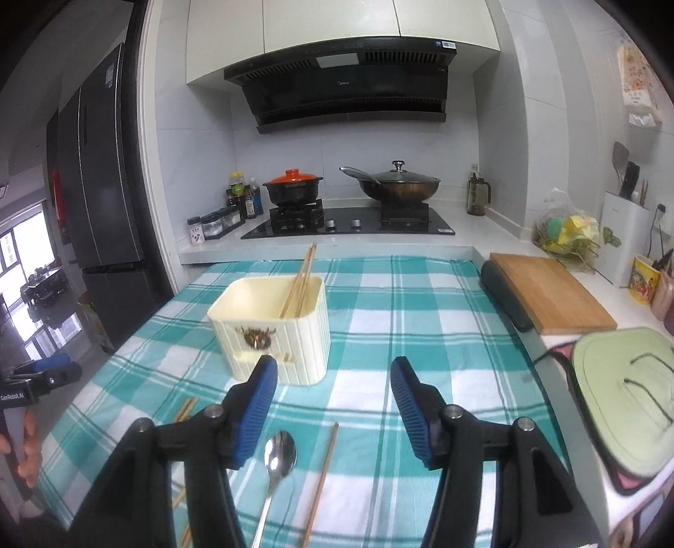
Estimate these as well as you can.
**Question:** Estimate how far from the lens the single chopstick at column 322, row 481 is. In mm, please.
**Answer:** 233 mm

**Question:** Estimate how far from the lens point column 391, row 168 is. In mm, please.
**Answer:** 1120 mm

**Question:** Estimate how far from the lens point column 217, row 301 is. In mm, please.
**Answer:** 370 mm

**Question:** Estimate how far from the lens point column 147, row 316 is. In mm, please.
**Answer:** 1005 mm

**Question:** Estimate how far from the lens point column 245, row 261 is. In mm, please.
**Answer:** 829 mm

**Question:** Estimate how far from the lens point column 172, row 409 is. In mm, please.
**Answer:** 324 mm

